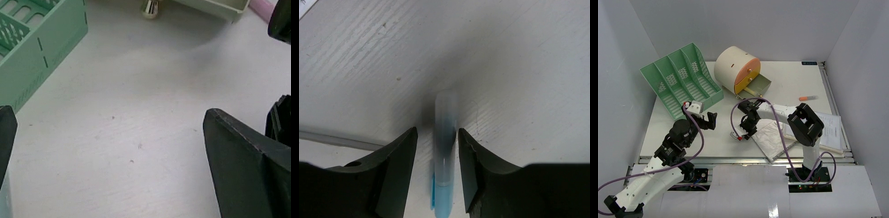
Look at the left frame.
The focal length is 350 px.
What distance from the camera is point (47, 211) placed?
1.158 feet

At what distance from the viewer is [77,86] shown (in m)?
0.417

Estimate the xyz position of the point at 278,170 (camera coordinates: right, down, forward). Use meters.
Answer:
(0.031, 0.014, 0.085)

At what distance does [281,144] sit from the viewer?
0.103 metres

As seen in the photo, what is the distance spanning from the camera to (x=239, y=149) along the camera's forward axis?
0.358 ft

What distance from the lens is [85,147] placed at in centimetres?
38.5

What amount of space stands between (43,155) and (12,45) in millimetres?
143

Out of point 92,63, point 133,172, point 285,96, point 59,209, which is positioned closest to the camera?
point 285,96

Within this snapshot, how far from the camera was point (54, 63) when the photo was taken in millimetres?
416

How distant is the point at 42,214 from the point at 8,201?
3.8 centimetres

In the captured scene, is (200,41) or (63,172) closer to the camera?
(63,172)

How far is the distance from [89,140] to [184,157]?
0.107 meters

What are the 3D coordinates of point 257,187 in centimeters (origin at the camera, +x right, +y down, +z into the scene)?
(3.0, 2.1, 9.6)

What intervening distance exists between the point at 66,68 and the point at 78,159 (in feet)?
0.389

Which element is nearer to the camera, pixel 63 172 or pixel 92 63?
pixel 63 172

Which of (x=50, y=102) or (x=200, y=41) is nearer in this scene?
(x=50, y=102)

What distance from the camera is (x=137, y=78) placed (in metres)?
0.428

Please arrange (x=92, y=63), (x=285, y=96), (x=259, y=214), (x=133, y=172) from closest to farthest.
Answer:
(x=259, y=214)
(x=285, y=96)
(x=133, y=172)
(x=92, y=63)

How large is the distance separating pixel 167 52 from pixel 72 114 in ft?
0.480

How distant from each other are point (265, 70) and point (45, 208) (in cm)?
30.9

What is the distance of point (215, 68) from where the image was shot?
0.442 m

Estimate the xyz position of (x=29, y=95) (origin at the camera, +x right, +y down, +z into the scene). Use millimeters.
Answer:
(-137, -16, 400)

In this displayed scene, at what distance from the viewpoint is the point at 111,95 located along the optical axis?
41.5cm
